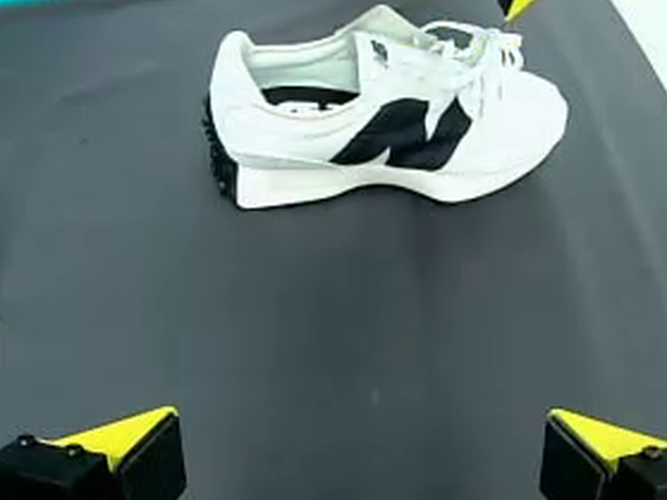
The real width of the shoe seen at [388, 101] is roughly 12.6 centimeters.
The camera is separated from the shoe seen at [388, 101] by 31.6 centimeters.
